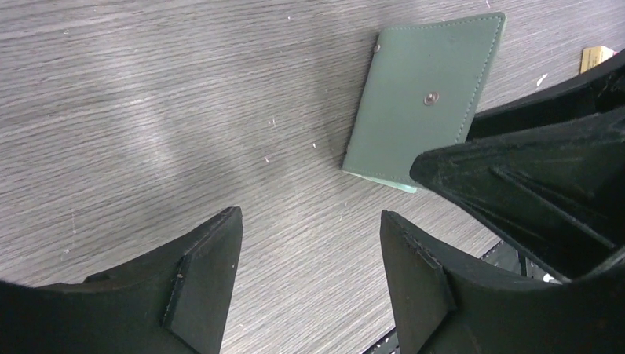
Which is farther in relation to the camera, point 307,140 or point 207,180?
point 307,140

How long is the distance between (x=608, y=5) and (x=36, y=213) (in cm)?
65.6

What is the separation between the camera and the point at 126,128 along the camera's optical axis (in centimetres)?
16.3

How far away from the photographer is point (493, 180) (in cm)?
14.3

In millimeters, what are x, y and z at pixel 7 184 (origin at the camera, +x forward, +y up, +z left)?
(142, -3, 128)

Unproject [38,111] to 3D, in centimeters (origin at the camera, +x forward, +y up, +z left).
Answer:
(14.4, 2.8, 11.7)

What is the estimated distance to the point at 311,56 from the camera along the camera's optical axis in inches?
8.37

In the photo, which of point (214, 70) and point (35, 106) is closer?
point (35, 106)

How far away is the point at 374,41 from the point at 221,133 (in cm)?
12.8

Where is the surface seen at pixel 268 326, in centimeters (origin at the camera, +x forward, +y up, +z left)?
(22.0, -9.6, 2.8)

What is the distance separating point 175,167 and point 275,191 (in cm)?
6.0

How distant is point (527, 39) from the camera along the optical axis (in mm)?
350

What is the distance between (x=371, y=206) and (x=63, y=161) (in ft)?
0.626

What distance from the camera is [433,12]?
268 millimetres

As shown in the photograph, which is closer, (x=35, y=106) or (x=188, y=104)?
(x=35, y=106)

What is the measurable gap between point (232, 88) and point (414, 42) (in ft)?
0.383

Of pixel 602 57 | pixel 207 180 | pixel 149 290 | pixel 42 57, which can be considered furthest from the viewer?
pixel 602 57

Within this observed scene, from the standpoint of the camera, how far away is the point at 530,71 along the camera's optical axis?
1.182 ft

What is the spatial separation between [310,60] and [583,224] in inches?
6.42

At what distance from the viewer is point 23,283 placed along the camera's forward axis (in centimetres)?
14.9

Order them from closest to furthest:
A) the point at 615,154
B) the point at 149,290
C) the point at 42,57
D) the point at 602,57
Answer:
the point at 149,290 < the point at 615,154 < the point at 42,57 < the point at 602,57

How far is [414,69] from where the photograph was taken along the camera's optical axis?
8.11 inches

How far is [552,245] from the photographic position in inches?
5.49
